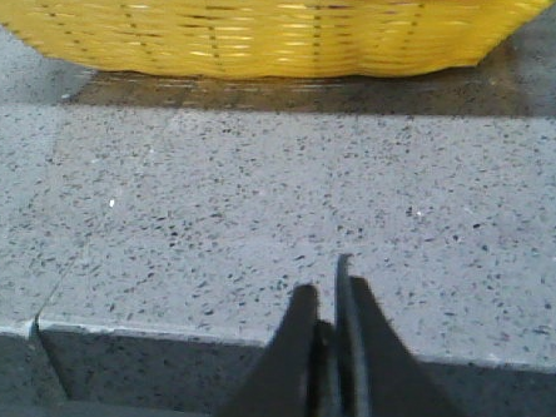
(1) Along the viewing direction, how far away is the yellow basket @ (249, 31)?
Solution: around 26.1 cm
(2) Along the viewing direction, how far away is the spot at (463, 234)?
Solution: around 20.7 cm
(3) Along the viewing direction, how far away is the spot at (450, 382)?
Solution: around 17.4 cm
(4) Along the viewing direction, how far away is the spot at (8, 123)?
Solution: around 29.5 cm
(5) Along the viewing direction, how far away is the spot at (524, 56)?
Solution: around 30.8 cm
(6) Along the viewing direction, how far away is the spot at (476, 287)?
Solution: around 18.9 cm
